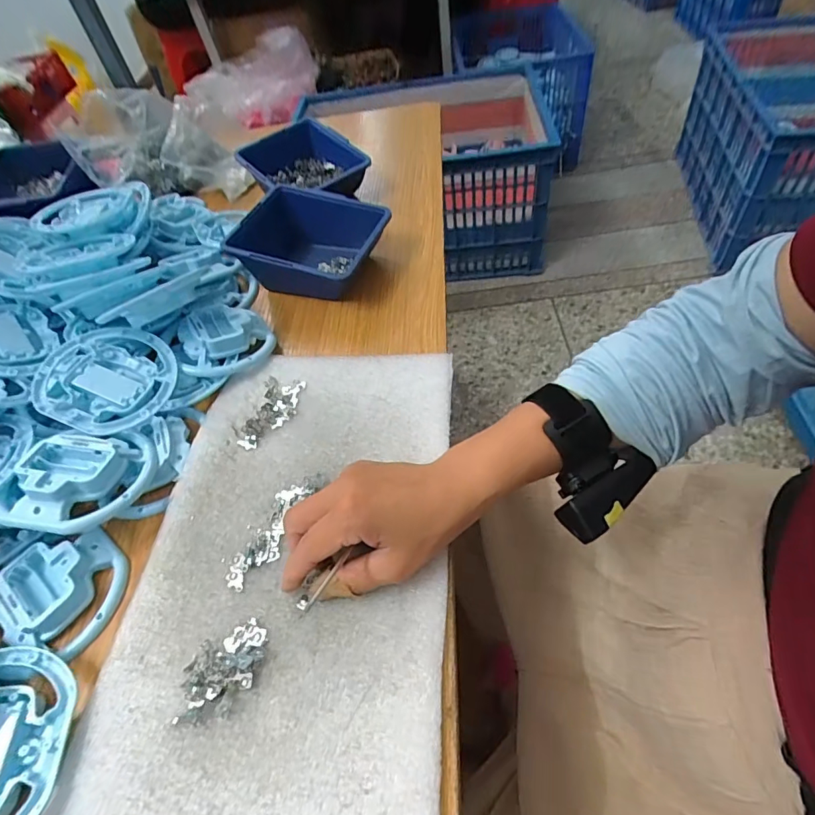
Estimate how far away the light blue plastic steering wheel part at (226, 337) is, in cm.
43.8
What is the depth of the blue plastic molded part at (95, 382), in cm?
39.6
